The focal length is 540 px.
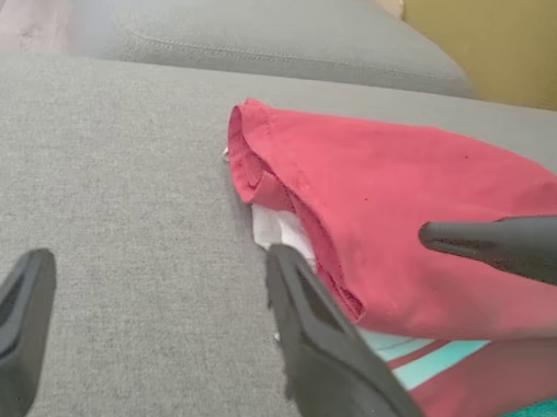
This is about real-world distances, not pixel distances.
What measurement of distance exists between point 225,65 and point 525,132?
350 mm

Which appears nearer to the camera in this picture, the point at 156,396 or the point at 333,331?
the point at 333,331

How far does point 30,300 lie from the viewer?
83 mm

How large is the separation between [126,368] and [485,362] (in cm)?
15.0

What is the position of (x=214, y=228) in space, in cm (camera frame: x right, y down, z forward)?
(-3.4, 1.0, 27.9)

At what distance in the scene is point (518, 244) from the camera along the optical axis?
212 mm

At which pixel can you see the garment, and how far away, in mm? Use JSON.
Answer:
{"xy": [398, 195], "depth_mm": 290}

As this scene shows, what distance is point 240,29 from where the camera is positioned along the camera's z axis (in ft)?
2.373

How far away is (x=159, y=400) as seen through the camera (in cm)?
19.7

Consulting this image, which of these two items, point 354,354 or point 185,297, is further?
point 185,297

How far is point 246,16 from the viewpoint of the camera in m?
0.751

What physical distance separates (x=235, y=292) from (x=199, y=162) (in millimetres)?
106

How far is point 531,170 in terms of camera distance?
34.5cm

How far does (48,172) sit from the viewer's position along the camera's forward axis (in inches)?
10.91

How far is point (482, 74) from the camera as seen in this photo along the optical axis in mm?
919

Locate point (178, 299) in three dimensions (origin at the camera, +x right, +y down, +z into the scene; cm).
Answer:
(-4.4, 4.0, 23.5)

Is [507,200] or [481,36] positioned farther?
[481,36]

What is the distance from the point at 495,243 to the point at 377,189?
81 millimetres
